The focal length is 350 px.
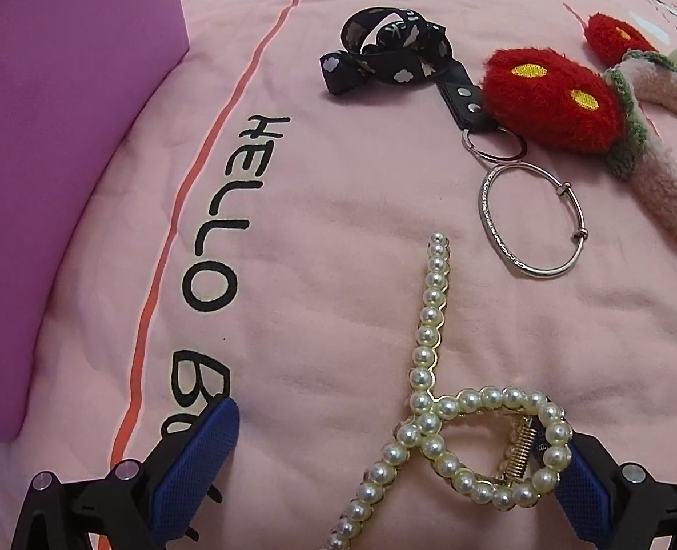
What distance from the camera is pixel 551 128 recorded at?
11.5cm

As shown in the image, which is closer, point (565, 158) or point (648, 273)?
point (648, 273)

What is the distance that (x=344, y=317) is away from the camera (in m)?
0.111

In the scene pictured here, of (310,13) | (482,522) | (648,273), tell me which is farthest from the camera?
(310,13)

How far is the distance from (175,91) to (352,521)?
243 mm

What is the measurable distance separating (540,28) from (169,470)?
0.325 m

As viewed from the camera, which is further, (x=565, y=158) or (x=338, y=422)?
(x=565, y=158)

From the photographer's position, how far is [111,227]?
0.144m

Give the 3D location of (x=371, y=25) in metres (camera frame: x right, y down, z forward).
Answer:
(0.011, -0.119, 0.136)

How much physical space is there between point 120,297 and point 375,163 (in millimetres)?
119

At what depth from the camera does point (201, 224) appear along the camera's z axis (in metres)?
0.136

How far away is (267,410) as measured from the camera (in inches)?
3.98

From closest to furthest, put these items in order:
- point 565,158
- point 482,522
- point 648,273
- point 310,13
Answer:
1. point 482,522
2. point 648,273
3. point 565,158
4. point 310,13

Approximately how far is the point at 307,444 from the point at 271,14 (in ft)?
0.945

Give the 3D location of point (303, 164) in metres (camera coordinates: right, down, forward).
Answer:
(-0.015, -0.046, 0.142)

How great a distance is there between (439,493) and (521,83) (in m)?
0.153

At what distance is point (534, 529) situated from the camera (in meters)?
0.073

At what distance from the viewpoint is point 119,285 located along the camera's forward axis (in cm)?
12.9

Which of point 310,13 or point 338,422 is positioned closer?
point 338,422

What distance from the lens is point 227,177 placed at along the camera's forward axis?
5.71 inches

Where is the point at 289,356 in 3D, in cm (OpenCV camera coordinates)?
(-1.6, 2.5, 10.8)

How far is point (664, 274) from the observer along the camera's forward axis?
97 mm

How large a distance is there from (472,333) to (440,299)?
0.015m
